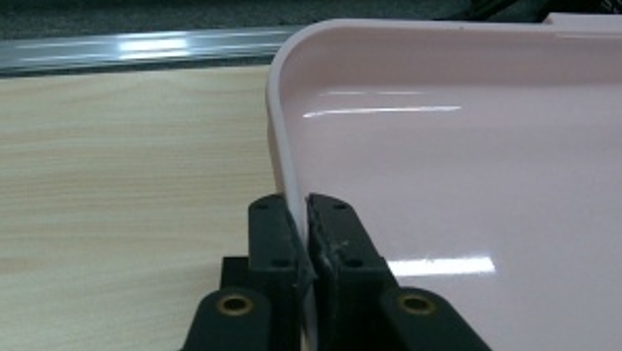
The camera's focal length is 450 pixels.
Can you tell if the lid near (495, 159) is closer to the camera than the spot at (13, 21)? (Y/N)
Y
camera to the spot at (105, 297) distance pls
approx. 19.9 centimeters
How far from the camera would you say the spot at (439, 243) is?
approx. 18.0 centimeters
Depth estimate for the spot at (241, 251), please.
approx. 22.5 centimeters
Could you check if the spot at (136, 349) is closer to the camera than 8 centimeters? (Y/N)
N
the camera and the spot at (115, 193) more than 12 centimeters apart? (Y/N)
Y
